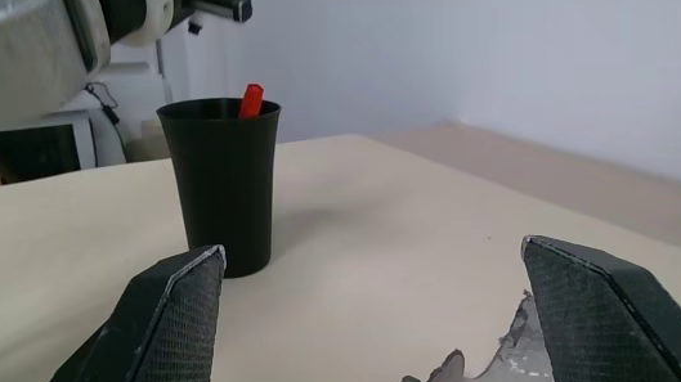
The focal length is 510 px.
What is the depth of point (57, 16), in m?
0.203
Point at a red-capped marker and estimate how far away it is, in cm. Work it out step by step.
Pixel: (250, 99)
Edges: (248, 119), (256, 84)
Span in pixels = √((256 - 248)² + (119 - 84)²) = 36 px
True span ≈ 2.3 cm
Depth = focal length · true span / span in pixels = 510 · 2.3 / 36 = 32.6 cm
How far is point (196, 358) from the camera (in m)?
0.083
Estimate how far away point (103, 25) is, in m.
0.228
